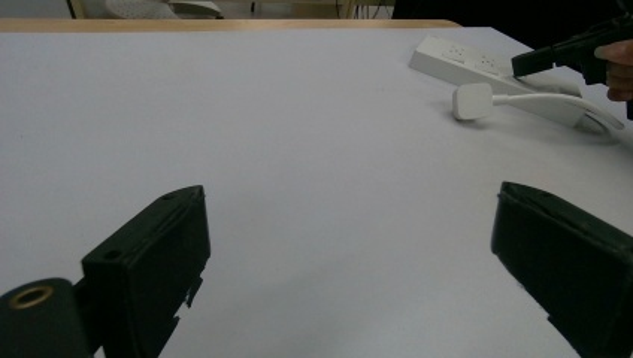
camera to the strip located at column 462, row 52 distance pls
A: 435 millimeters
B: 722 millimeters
A
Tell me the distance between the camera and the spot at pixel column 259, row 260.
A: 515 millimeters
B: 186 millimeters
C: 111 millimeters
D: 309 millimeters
B
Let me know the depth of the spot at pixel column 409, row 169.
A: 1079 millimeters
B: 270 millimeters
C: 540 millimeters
B
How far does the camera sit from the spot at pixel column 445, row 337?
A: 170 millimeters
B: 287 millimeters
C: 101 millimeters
A
